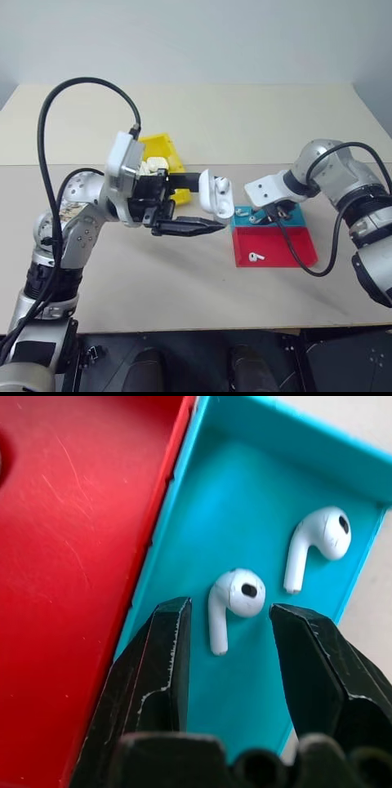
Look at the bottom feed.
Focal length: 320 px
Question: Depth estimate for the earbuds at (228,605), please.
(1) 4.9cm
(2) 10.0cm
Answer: (2)

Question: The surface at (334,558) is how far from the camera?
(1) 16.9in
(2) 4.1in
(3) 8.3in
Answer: (2)

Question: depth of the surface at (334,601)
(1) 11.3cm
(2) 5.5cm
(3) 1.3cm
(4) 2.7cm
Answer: (1)

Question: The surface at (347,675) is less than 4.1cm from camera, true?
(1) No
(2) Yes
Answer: (1)

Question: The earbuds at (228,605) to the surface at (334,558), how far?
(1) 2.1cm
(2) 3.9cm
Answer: (2)

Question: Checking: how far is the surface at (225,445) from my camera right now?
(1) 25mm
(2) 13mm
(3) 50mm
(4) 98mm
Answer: (4)

